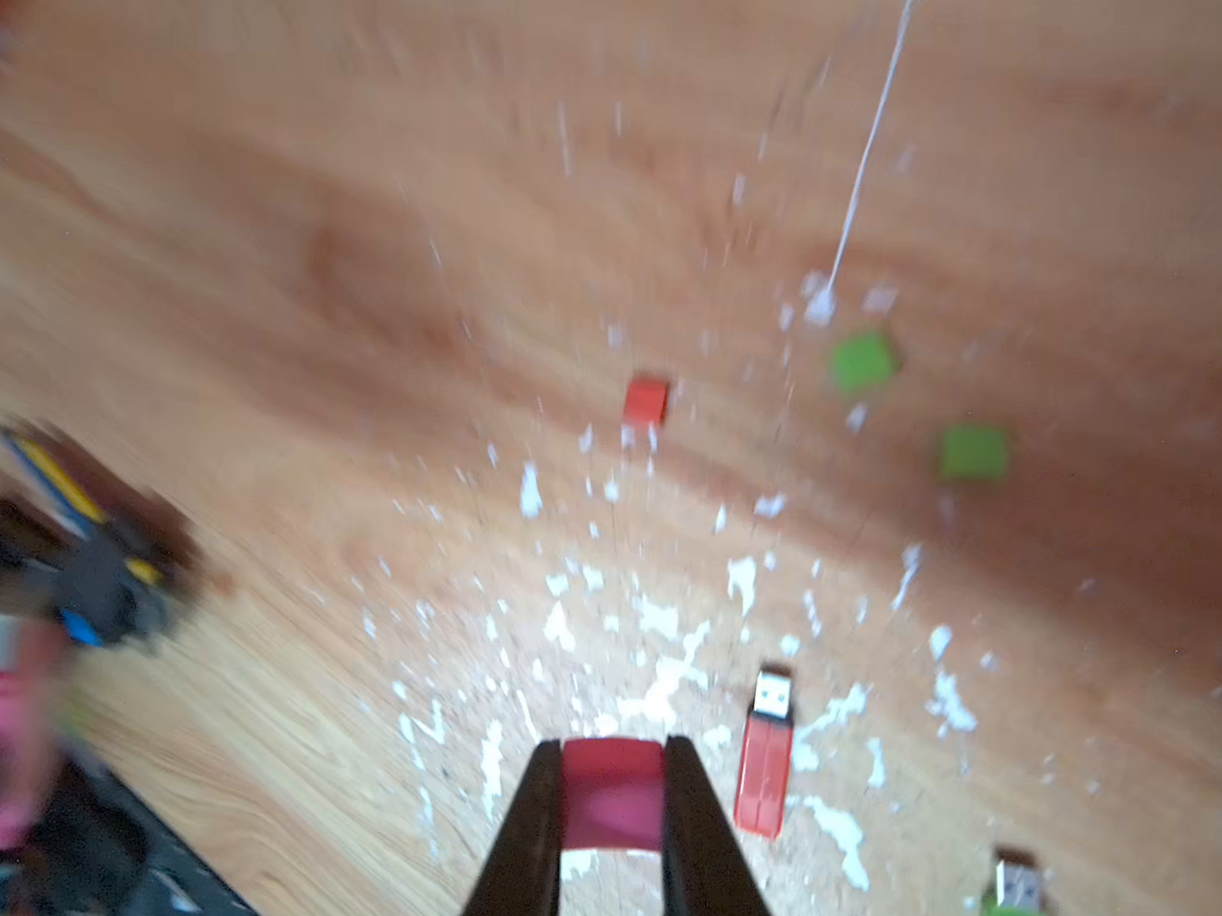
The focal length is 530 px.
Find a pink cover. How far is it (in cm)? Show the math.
Pixel: (613, 791)
Endpoints: (563, 794), (664, 796)
Size in the image = √((664 − 563)² + (796 − 794)²) = 101 px
Real size ≈ 1.6 cm
Depth = focal length × real size ÷ size in the image = 530 × 1.6 ÷ 101 = 8.4 cm
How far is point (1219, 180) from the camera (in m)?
0.186
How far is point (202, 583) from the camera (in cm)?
28.4
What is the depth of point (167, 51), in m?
0.329
